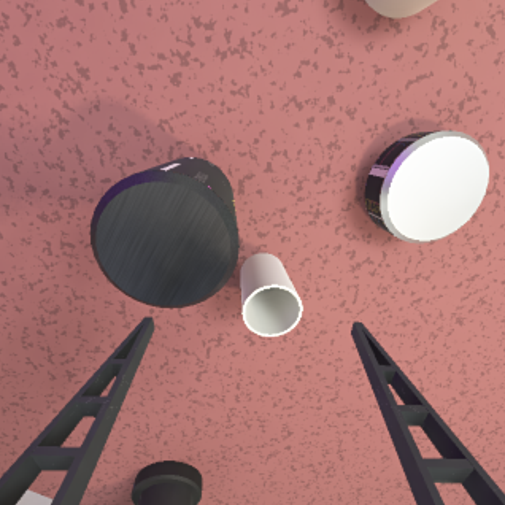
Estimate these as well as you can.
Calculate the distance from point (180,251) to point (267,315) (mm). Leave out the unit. 132
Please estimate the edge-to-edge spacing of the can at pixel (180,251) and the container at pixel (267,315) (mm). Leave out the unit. 37
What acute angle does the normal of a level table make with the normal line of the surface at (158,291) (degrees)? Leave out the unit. 0
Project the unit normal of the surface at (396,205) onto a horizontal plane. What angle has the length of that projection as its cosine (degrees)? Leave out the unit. 88
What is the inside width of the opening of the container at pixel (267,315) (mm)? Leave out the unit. 41
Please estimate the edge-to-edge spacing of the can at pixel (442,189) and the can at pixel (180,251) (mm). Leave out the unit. 112
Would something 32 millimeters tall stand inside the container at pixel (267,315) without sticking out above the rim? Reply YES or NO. YES.
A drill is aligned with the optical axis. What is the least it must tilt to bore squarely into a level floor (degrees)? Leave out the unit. 22
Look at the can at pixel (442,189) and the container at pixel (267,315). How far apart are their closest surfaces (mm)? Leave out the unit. 87
